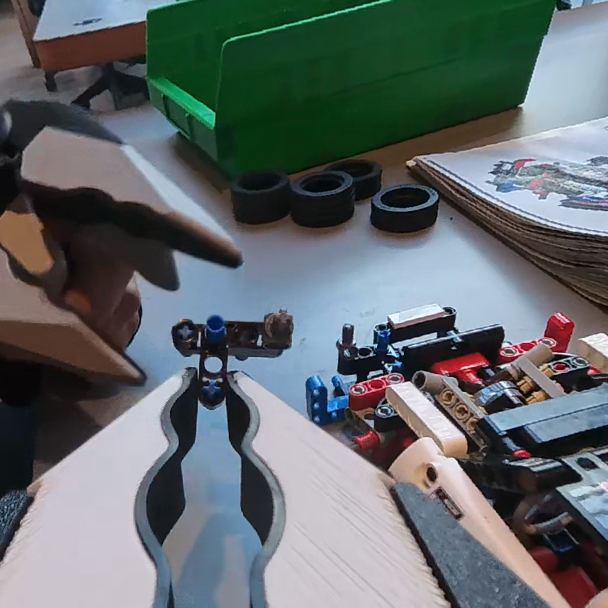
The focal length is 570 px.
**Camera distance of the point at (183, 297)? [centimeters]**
About 35.7cm

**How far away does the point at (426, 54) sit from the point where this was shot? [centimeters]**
About 50.2cm

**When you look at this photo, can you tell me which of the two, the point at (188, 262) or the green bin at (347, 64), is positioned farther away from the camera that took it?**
The green bin at (347, 64)

